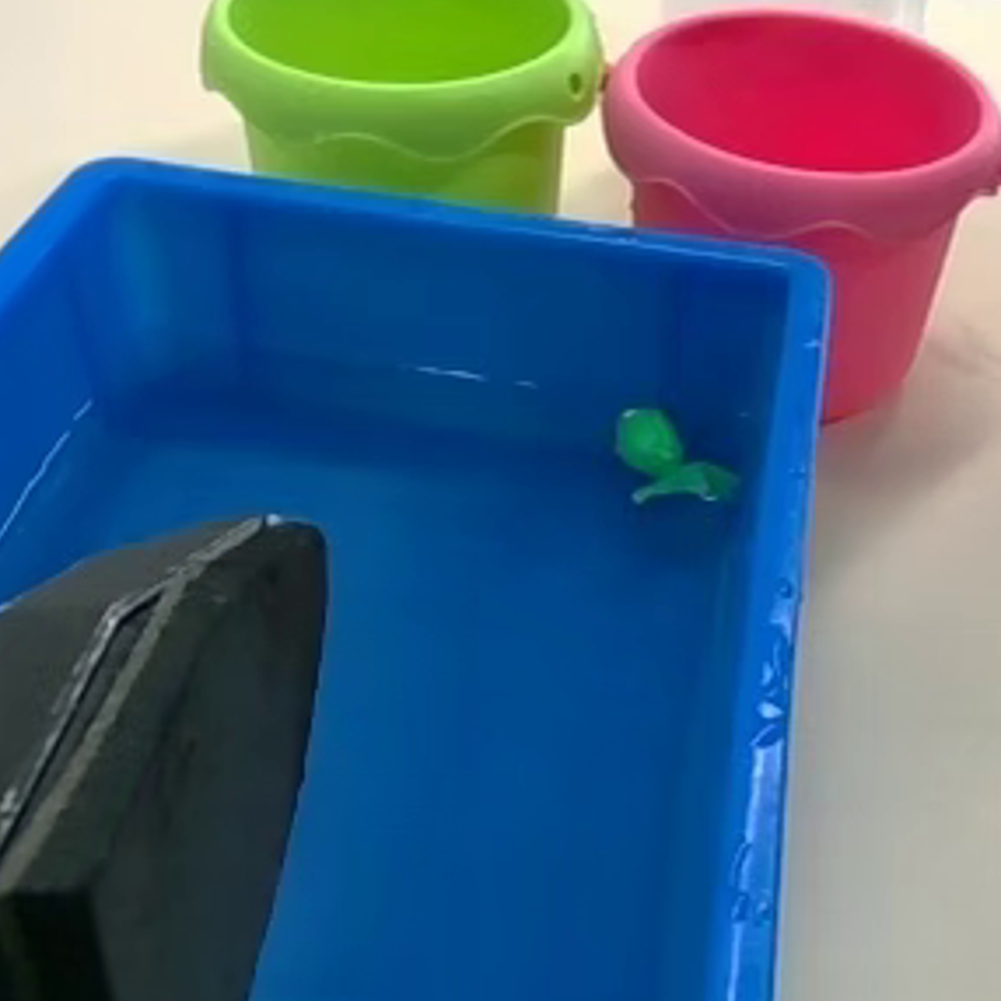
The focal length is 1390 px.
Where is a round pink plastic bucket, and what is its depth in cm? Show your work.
Pixel: (838, 141)
Endpoints: (682, 21), (937, 285)
Span in pixels = √((937 - 682)² + (285 - 21)²) = 367 px
Physical span ≈ 11.9 cm
Distance = focal length × physical span / span in pixels = 1390 × 11.9 / 367 = 45.1 cm
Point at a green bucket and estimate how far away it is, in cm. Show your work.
Pixel: (442, 117)
Endpoints: (203, 36), (595, 93)
Span in pixels = √((595 - 203)² + (93 - 36)²) = 396 px
Physical span ≈ 11.7 cm
Distance = focal length × physical span / span in pixels = 1390 × 11.7 / 396 = 41.1 cm
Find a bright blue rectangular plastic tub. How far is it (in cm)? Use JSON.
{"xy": [162, 285], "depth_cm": 37.9}
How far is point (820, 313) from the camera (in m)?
0.336
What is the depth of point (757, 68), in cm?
45.8
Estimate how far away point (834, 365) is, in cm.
41.5
